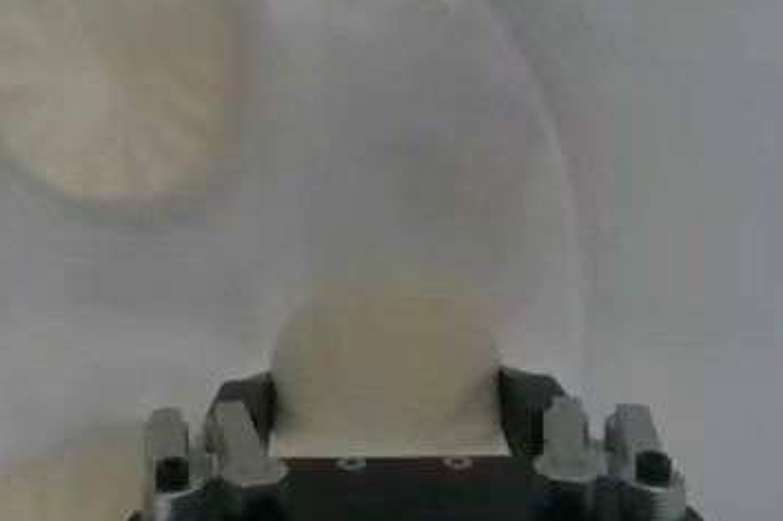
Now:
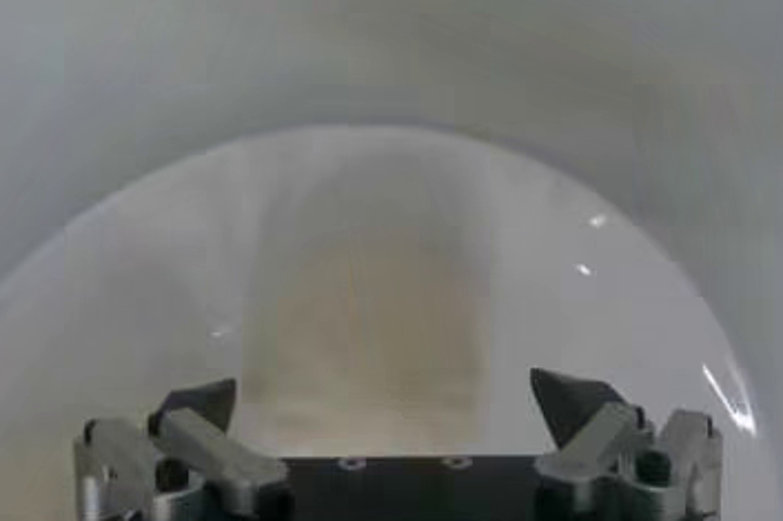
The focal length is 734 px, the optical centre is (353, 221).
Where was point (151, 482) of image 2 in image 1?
on the gripper
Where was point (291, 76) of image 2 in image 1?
out of view
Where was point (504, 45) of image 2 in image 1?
out of view
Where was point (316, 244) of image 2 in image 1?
out of view
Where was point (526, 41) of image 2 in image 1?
out of view
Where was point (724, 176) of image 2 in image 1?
out of view
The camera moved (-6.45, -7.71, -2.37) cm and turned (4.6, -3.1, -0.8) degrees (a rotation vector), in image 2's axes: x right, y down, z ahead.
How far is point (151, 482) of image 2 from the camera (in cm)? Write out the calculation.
In image 1: it moves with the camera, so can't triangulate
Depth by eye ≈ 14.6 cm
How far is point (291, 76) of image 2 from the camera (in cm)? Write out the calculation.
In image 1: out of view, so can't triangulate
Depth by eye ≈ 25.7 cm
